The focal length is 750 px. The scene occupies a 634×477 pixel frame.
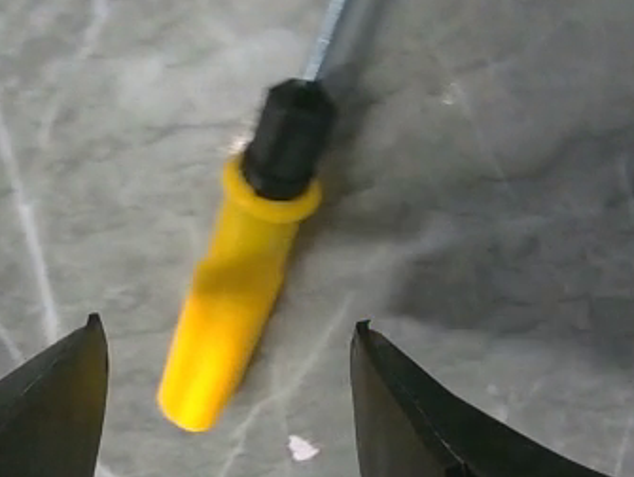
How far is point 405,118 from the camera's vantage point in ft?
0.45

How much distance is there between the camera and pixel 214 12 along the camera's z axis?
5.51 inches

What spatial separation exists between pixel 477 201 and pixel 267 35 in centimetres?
4.9

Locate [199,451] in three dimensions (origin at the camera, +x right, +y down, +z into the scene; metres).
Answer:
(-0.034, 0.062, 0.215)

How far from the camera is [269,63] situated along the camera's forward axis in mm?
141

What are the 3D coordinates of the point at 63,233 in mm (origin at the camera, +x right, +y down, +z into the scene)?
(-66, -1, 190)

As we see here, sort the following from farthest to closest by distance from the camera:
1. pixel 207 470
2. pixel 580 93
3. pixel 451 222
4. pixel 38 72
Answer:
pixel 207 470, pixel 38 72, pixel 451 222, pixel 580 93

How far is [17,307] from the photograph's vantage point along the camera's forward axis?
21.5 cm

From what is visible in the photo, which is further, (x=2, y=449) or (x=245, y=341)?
(x=245, y=341)

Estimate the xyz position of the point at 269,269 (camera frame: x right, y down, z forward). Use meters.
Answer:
(-0.009, 0.006, 0.146)

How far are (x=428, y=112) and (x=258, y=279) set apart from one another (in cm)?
4.5

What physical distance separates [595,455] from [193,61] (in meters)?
0.12

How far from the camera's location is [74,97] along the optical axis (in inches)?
6.48

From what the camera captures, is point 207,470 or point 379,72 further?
point 207,470

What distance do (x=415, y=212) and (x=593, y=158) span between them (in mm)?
33

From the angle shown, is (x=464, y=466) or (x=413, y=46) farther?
(x=413, y=46)

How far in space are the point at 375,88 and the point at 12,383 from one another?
0.260 ft

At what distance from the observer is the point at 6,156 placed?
18.3cm

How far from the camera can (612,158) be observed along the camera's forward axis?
0.412ft

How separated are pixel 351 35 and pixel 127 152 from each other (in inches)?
2.43

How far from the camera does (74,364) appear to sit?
118 mm

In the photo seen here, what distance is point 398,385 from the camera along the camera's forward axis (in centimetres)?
11.0

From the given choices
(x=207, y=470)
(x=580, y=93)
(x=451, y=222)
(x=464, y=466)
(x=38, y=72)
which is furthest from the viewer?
(x=207, y=470)
